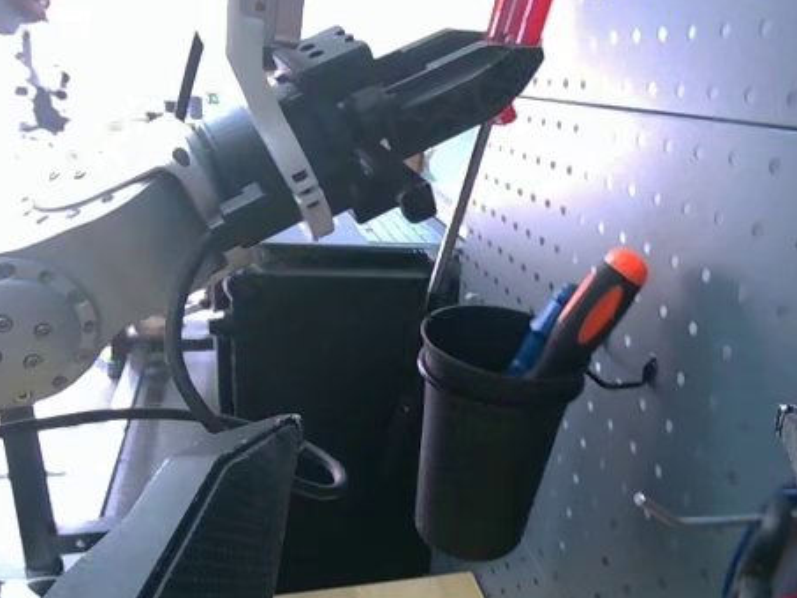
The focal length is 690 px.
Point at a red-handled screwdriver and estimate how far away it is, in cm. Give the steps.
Pixel: (595, 310)
Endpoints: (549, 376), (634, 253)
Apparent size = sqrt((634 - 549)^2 + (376 - 253)^2) = 150 px
Physical size ≈ 6.8 cm
Distance from the camera = focal length * physical size / apparent size = 690 * 6.8 / 150 = 31.3 cm
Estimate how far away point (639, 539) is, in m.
0.346
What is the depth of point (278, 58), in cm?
22.8
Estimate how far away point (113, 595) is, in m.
0.061
